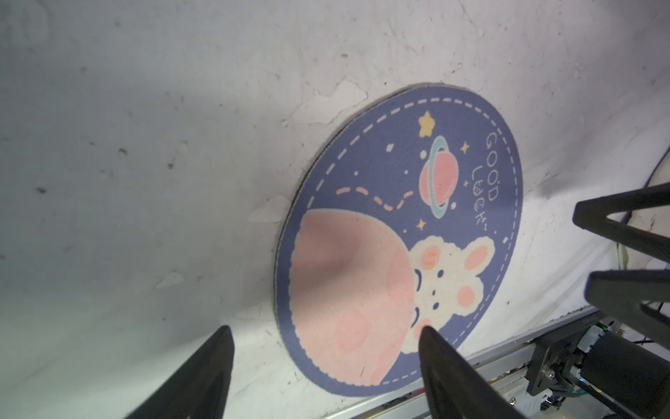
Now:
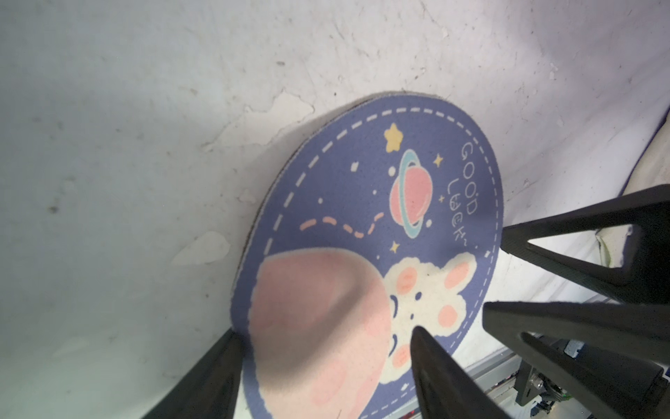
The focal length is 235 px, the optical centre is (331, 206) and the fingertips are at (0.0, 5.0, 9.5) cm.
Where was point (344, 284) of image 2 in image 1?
[370, 247]
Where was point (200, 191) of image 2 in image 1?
[273, 159]
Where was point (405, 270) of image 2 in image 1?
[429, 247]
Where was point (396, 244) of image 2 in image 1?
[423, 222]
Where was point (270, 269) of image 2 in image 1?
[310, 219]
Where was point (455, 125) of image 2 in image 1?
[481, 116]
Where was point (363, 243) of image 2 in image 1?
[391, 215]
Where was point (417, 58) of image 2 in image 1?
[455, 54]
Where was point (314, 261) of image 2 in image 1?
[345, 221]
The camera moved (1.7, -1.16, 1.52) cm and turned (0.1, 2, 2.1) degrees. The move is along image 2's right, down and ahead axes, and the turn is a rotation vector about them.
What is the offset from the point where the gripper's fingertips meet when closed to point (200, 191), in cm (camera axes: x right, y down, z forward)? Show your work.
In image 1: (273, 159)
Lens distortion: small
Corrected for the turn = (273, 159) rotated by (-0.1, -2, -2.1) degrees = (263, 161)
Shift in x = 263 − 200 = 63 px
Pixels from centre = 263 − 331 = -68 px
Depth = (focal length × move right − pixels from centre × move ahead) / shift = (235 × 1.7 − (-68) × 1.52) / 63 = (399.5 − (-103.36)) / 63 = 502.86 / 63 = 8.0 cm
Right of the camera = (x − centre x) × depth / focal length = (200 − 331) × 8.0 / 235 = -4.5 cm
Down from the camera = (y − centre y) × depth / focal length = (191 − 206) × 8.0 / 235 = -0.5 cm
From the fingertips = (right, down, depth) − fingertips = (-4.5, -0.5, 8.0) − (0.0, 5.0, 9.5) = (-4.5, -5.5, -1.5) cm
Between the fingers? no
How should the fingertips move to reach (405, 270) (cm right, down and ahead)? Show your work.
In image 1: (429, 247)
Lens distortion: small
Corrected for the turn = (429, 247) rotated by (-0.1, -2, -2.1) degrees = (421, 243)
Shift in y = 243 − 270 = -27 px
Pixels from centre = 243 − 206 = 37 px
Depth = (focal length × move down − pixels from centre × move ahead) / shift = (235 × (-1.16) − 37 × 1.52) / (-27) = (-272.6 − 56.24) / (-27) = -328.84 / (-27) = 12.2 cm
Right of the camera ≈ 3.9 cm
Down from the camera ≈ 3.1 cm
From the fingertips = (right, down, depth) − fingertips = (3.9, 3.1, 12.2) − (0.0, 5.0, 9.5) = (3.9, -1.9, 2.7) cm
Between the fingers? no
